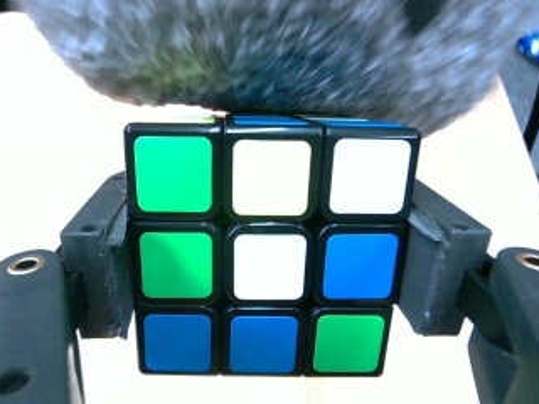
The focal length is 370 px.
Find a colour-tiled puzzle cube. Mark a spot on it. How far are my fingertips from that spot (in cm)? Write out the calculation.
Where the fingertips would meet: at (265, 208), depth ≈ 11.2 cm
Colour-tiled puzzle cube: at (270, 194), depth ≈ 8.1 cm
Forward = object depth - fingertip depth = 8.1 - 11.2 = -3.1 cm
Right of the fingertips ≈ -0.2 cm
Down from the fingertips ≈ -0.4 cm
Total distance = √(forward² + right² + down²) = √((-3.1)² + (-0.2)² + (-0.4)²) = 3.1 cm
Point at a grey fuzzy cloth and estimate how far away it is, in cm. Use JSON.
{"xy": [374, 59], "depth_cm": 8.1}
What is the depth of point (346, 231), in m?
0.082
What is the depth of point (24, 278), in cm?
6.7
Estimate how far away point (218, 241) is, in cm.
8.3
